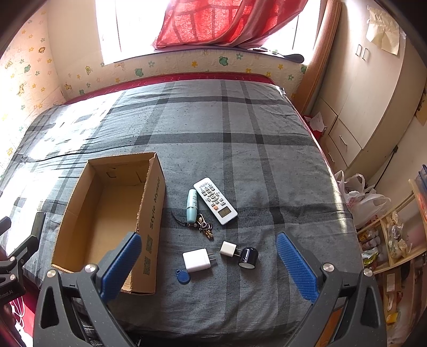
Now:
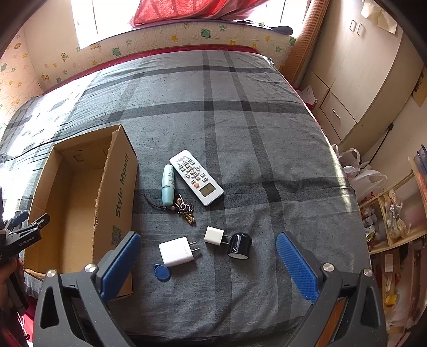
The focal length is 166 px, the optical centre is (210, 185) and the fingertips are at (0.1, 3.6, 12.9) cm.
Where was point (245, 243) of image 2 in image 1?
[253, 255]
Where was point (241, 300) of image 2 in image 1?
[247, 302]
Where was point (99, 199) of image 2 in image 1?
[140, 213]
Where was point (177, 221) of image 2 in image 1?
[198, 236]
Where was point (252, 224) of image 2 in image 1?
[259, 241]
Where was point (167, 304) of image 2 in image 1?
[184, 303]
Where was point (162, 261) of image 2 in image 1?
[184, 267]
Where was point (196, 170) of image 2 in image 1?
[216, 195]
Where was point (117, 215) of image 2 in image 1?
[151, 227]
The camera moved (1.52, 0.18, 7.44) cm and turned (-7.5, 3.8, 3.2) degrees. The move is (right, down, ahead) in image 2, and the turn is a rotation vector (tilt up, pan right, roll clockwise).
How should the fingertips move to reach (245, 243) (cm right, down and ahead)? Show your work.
Match in image 1: (253, 255)
Lens distortion: too large to triangulate
Depth by eye ~ 25.5 cm
Right of the camera ~ 5.7 cm
Down from the camera ~ 9.6 cm
From the fingertips = (right, down, depth) - fingertips = (5.7, 9.6, 25.5) - (0.1, 3.6, 12.9) = (5.6, 6.0, 12.6) cm
Between the fingers? no
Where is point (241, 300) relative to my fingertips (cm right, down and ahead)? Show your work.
Match in image 1: (247, 302)
Lens distortion: too large to triangulate
Depth by eye ~ 22.9 cm
Right of the camera ~ 5.3 cm
Down from the camera ~ 19.6 cm
From the fingertips = (right, down, depth) - fingertips = (5.3, 19.6, 22.9) - (0.1, 3.6, 12.9) = (5.2, 16.0, 10.0) cm
Between the fingers? no
